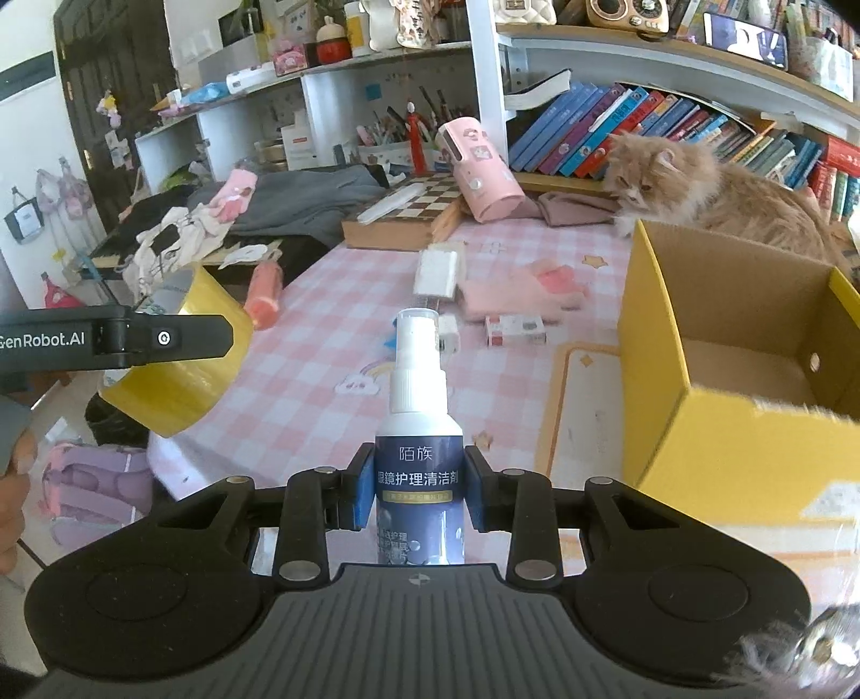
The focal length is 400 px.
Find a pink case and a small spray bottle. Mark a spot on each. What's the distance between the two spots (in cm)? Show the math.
Pink case: pixel (488, 185), depth ~ 54.4 cm
Small spray bottle: pixel (419, 442), depth ~ 11.7 cm
Gap in the image plane ~ 29.5 cm
Depth gap = 54.4 - 11.7 = 42.7 cm
Distance = sqrt(gap in the image plane**2 + depth gap**2) = sqrt(29.5**2 + 42.7**2) = 51.9 cm
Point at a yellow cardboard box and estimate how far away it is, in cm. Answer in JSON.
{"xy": [742, 338], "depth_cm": 31.2}
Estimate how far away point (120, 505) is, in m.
0.79
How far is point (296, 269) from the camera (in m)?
0.58
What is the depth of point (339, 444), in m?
0.30
